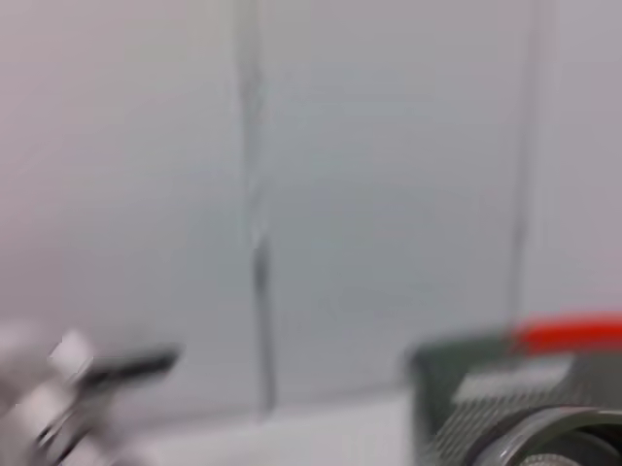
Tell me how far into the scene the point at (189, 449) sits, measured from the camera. Looks like 73.9 centimeters.
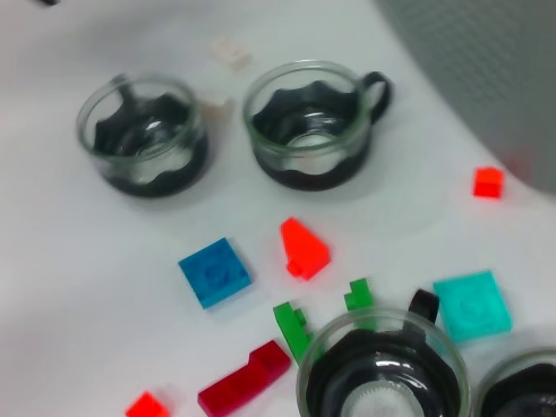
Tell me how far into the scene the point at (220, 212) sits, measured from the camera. Looks like 44.3 centimeters.
